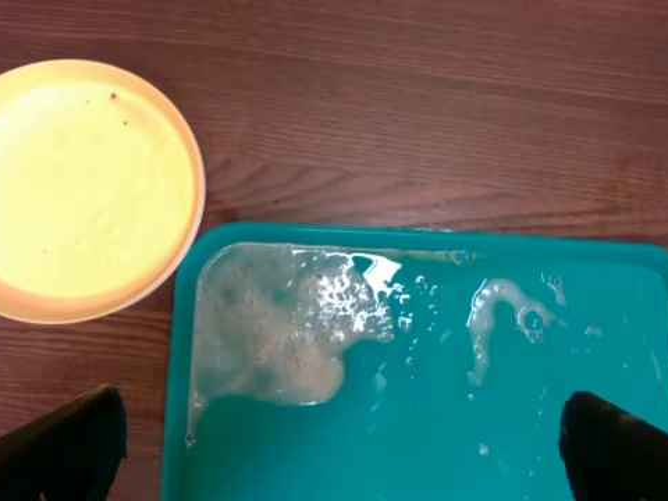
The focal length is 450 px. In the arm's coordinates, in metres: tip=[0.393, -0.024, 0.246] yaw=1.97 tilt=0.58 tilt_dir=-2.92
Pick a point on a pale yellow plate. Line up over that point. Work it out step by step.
Pale yellow plate: at (61, 188)
Spot straight below the gripper: (304, 333)
Gap right in the image ≈ -0.180 m
Gap up in the image ≈ 0.104 m
Image right, in the arm's axes = (cos(yaw), sin(yaw)) = (cos(1.97), sin(1.97)) = (-0.389, 0.921)
Image up, in the arm's axes = (-sin(yaw), cos(yaw)) = (-0.921, -0.389)
Move = gap right × image right + gap up × image up = -0.180 × (-0.389, 0.921) + 0.104 × (-0.921, -0.389) = (-0.026, -0.206) m
Goal = tip + move = (0.393, -0.024) + (-0.026, -0.206) = (0.367, -0.230) m
Length of the move = √((-0.026)² + (-0.206)²) = 0.208 m
Lined up before moving (within 0.02 m)? 0.208 ≥ 0.02, so no
